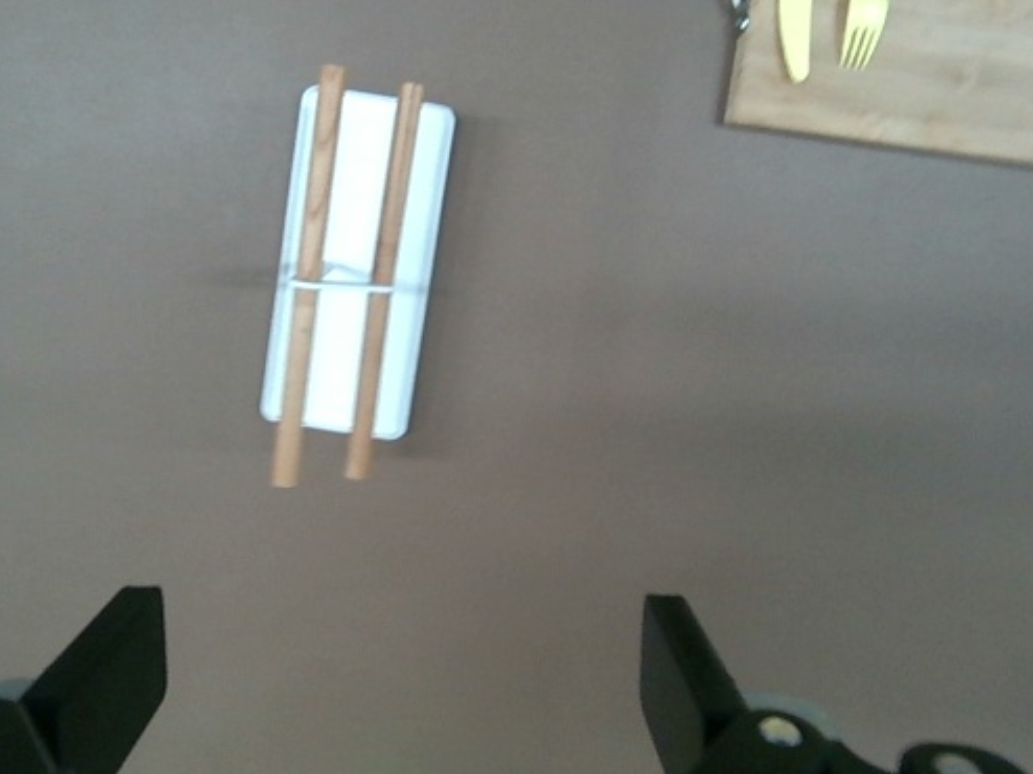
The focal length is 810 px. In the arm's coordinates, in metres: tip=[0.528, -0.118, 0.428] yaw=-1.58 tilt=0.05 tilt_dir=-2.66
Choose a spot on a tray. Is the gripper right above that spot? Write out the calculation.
Tray: pixel (419, 272)
Spot straight below the gripper: (429, 343)
Gap right in the picture ~ -0.005 m
Gap up in the picture ~ 0.052 m
Picture right, in the arm's axes = (cos(yaw), sin(yaw)) = (cos(-1.58), sin(-1.58)) = (-0.009, -1.000)
Picture up, in the arm's axes = (-sin(yaw), cos(yaw)) = (1.000, -0.009)
Move = gap right * picture right + gap up * picture up = -0.005 * (-0.009, -1.000) + 0.052 * (1.000, -0.009) = (0.052, 0.005) m
New position = tip + move = (0.528, -0.118) + (0.052, 0.005) = (0.580, -0.113) m
Length of the move = sqrt(0.052**2 + 0.005**2) = 0.052 m
Lined up (within 0.02 m)? 0.052 >= 0.02, so no
